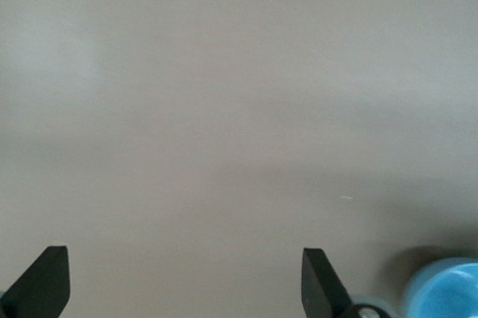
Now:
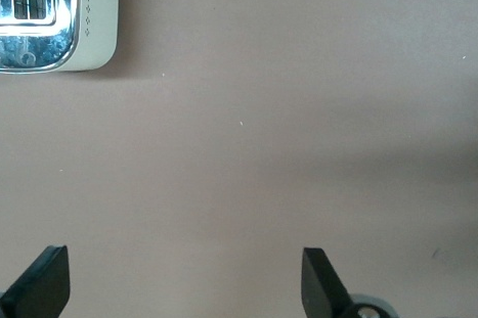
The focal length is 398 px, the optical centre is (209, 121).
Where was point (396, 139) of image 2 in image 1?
[253, 289]
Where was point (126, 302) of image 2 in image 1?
out of view
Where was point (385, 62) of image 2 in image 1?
[248, 192]
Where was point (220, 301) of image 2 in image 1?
out of view
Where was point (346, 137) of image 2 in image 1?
[190, 279]
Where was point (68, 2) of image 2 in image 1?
out of view
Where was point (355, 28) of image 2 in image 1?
[215, 144]
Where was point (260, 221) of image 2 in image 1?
out of view
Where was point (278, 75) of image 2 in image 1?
[111, 190]
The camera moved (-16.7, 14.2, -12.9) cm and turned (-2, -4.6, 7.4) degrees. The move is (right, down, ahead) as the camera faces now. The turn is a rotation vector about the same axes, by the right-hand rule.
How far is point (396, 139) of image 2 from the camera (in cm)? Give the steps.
Same point in image 1: (253, 289)
Lens distortion: small
Without the rotation = (253, 289) rotated by (2, 4.6, -7.4) degrees = (305, 266)
Disparity in y = 266 - 139 = 127 px
Pixels from centre = 266 - 121 = 145 px
Depth = (focal length × move down - pixels from centre × move ahead) / disparity = (398 × 14.2 - 145 × (-12.9)) / 127 = (5651.6 - (-1870.5)) / 127 = 7522.1 / 127 = 59.2 cm
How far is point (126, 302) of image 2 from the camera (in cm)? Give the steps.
Same point in image 1: out of view, so can't triangulate
Depth by eye ≈ 64.5 cm
